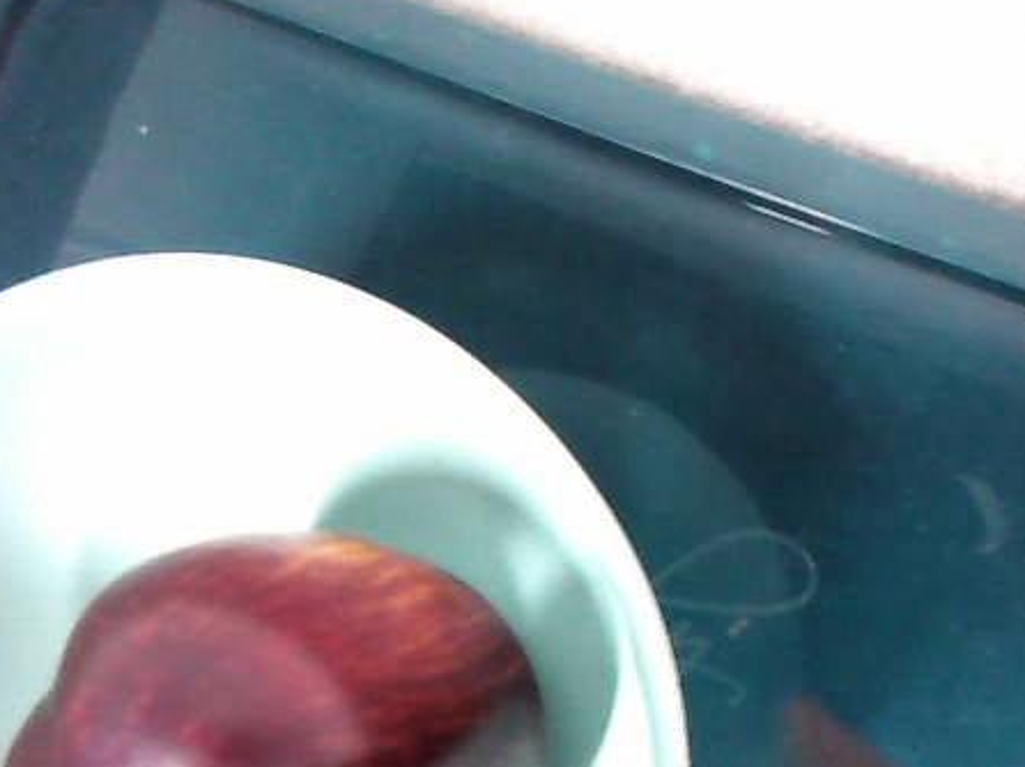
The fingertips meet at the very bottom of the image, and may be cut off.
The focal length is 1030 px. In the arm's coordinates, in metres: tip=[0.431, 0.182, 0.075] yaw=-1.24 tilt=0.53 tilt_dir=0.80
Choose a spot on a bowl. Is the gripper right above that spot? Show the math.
Bowl: at (122, 409)
Going straight down, the gripper lands at: (663, 734)
Offset right in the picture ≈ -0.068 m
Offset up in the picture ≈ 0.038 m
Picture right, in the arm's axes = (cos(yaw), sin(yaw)) = (cos(-1.24), sin(-1.24)) = (0.325, -0.946)
Picture up, in the arm's axes = (-sin(yaw), cos(yaw)) = (0.946, 0.325)
Move = offset right × picture right + offset up × picture up = -0.068 × (0.325, -0.946) + 0.038 × (0.946, 0.325) = (0.014, 0.077) m
Target = tip + move = (0.431, 0.182) + (0.014, 0.077) = (0.445, 0.259) m
Distance to move = √(0.014² + 0.077²) = 0.078 m
Lined up (within 0.02 m)? 0.078 ≥ 0.02, so no
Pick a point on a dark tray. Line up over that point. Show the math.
Dark tray: at (954, 467)
Going straight down, the gripper lands at: (663, 734)
Offset right in the picture ≈ 0.034 m
Offset up in the picture ≈ 0.036 m
Picture right, in the arm's axes = (cos(yaw), sin(yaw)) = (cos(-1.24), sin(-1.24)) = (0.325, -0.946)
Picture up, in the arm's axes = (-sin(yaw), cos(yaw)) = (0.946, 0.325)
Move = offset right × picture right + offset up × picture up = 0.034 × (0.325, -0.946) + 0.036 × (0.946, 0.325) = (0.045, -0.020) m
Target = tip + move = (0.431, 0.182) + (0.045, -0.020) = (0.476, 0.162) m
Distance to move = √(0.045² + (-0.020)²) = 0.049 m
Lined up already (within 0.02 m)? 0.049 ≥ 0.02, so no
